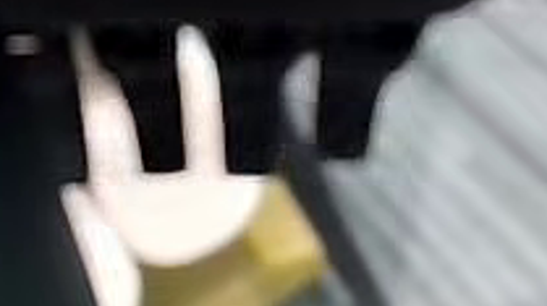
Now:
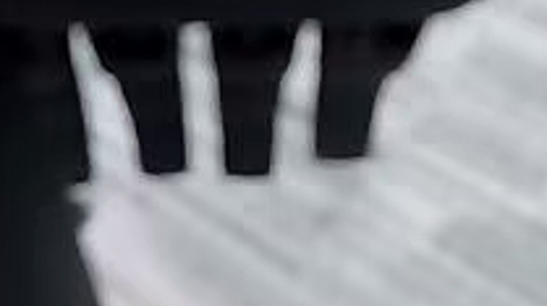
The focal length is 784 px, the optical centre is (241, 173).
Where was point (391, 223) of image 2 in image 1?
out of view
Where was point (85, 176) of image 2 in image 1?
on the gripper
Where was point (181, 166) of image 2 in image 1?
on the gripper
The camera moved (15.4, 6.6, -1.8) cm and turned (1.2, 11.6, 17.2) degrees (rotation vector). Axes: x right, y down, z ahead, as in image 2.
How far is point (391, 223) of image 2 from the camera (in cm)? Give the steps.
In image 1: out of view, so can't triangulate
Depth by eye ≈ 62.0 cm
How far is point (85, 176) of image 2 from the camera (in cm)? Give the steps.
In image 1: it moves with the camera, so can't triangulate
Depth by eye ≈ 9.5 cm
